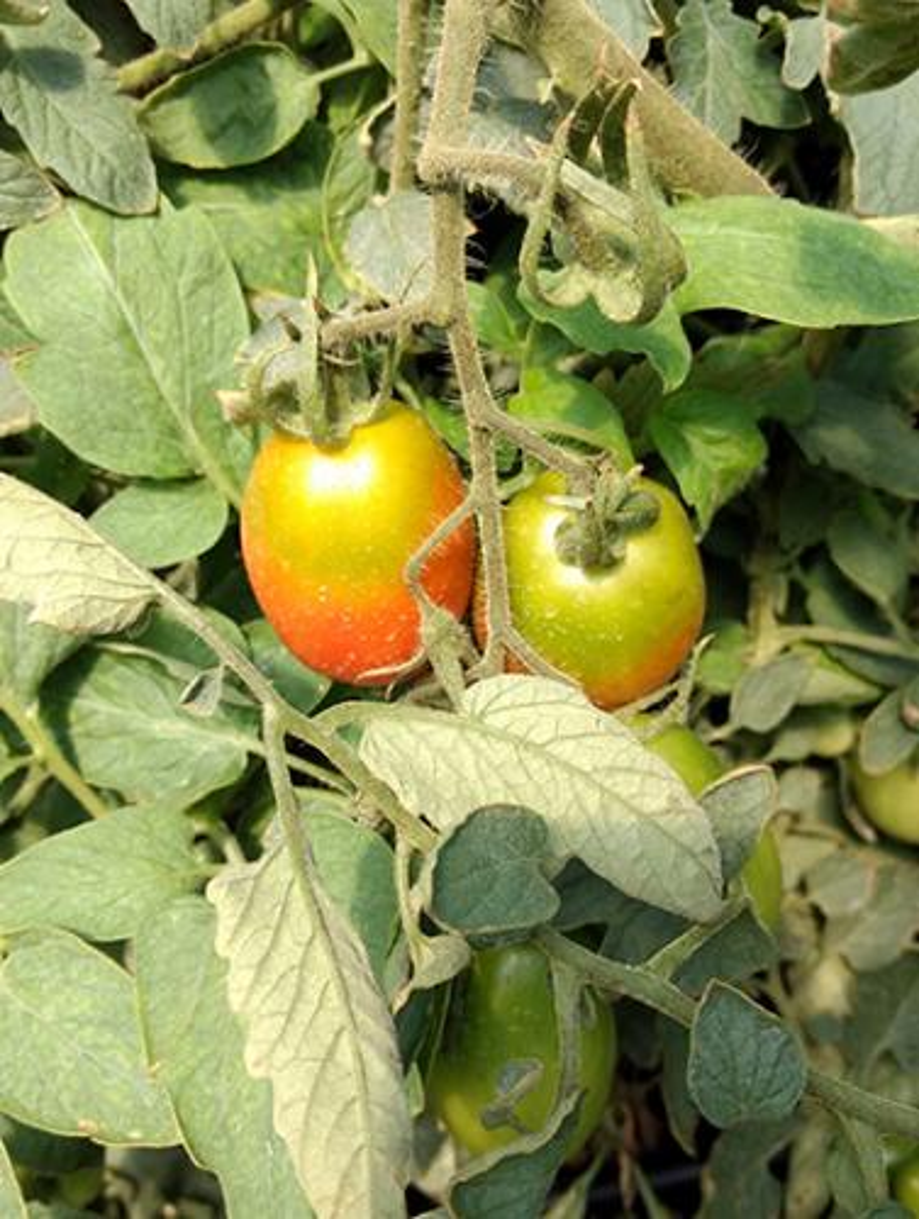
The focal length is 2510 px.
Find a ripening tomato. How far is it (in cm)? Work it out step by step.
Location: (354, 542)
Endpoints: (332, 676), (393, 403)
Span in pixels = √((393 - 332)² + (676 - 403)²) = 280 px
Physical span ≈ 6.1 cm
Distance = focal length · physical span / span in pixels = 2510 · 6.1 / 280 = 54.7 cm
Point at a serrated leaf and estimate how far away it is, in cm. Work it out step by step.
Location: (554, 783)
Endpoints: (379, 708), (717, 861)
Span in pixels = √((717 - 379)² + (861 - 708)²) = 371 px
Physical span ≈ 7.2 cm
Distance = focal length · physical span / span in pixels = 2510 · 7.2 / 371 = 48.7 cm
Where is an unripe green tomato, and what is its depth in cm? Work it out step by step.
Location: (603, 603)
Endpoints: (505, 530), (688, 652)
Span in pixels = √((688 - 505)² + (652 - 530)²) = 220 px
Physical span ≈ 5.0 cm
Distance = focal length · physical span / span in pixels = 2510 · 5.0 / 220 = 57.0 cm
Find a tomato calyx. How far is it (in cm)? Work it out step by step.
Location: (605, 520)
Endpoints: (564, 561), (639, 469)
Span in pixels = √((639 - 564)² + (561 - 469)²) = 119 px
Physical span ≈ 2.6 cm
Distance = focal length · physical span / span in pixels = 2510 · 2.6 / 119 = 54.8 cm
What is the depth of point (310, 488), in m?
0.54
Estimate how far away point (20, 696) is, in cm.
59.4
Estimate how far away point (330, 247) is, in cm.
61.0
